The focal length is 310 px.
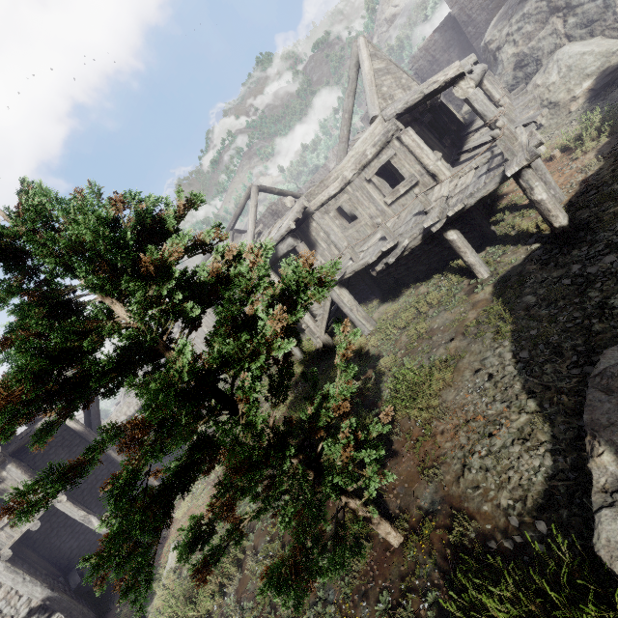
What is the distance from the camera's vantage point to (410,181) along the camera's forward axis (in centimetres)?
1086

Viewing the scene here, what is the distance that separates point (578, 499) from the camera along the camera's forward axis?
4.07 m

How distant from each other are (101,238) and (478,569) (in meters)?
6.01

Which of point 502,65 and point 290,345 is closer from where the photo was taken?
point 290,345

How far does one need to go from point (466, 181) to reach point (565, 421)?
7305 millimetres

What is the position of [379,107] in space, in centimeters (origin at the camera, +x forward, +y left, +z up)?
(1052, -238, 686)

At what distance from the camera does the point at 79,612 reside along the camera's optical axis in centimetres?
1141

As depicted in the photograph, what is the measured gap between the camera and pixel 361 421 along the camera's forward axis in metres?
8.48

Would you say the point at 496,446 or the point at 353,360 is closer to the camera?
the point at 496,446

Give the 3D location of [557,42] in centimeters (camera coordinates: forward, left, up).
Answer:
(1447, -1164, 1246)

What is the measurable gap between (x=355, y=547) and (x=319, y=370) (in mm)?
9800

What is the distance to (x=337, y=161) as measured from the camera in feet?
46.2

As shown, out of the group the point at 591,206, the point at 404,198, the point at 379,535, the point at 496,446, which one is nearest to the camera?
the point at 496,446

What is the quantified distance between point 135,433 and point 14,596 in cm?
1460

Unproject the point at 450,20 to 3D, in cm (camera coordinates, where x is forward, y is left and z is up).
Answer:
(2748, -1258, 2564)

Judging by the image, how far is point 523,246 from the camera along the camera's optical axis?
9102 millimetres

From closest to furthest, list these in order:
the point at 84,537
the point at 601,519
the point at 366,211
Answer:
1. the point at 601,519
2. the point at 366,211
3. the point at 84,537

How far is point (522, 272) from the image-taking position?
27.1 ft

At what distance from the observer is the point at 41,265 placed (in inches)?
165

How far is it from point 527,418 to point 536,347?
1.67m

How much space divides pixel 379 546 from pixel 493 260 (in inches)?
327

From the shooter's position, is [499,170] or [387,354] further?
[387,354]

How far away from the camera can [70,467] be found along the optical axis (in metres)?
3.43
